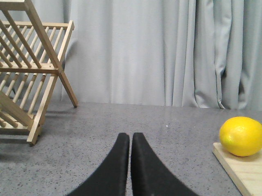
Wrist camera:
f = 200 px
Which object has the greater depth, the wooden dish rack at (28, 73) or the lemon at (241, 137)?
Options: the lemon | the wooden dish rack
Answer: the wooden dish rack
What distance is the point at (93, 31) from the camera at?
Options: 306 mm | 677 mm | 455 mm | 205 mm
Answer: 677 mm
If I'm looking through this camera, how far away is the point at (190, 124)?
Options: 545 mm | 1005 mm
Answer: 545 mm
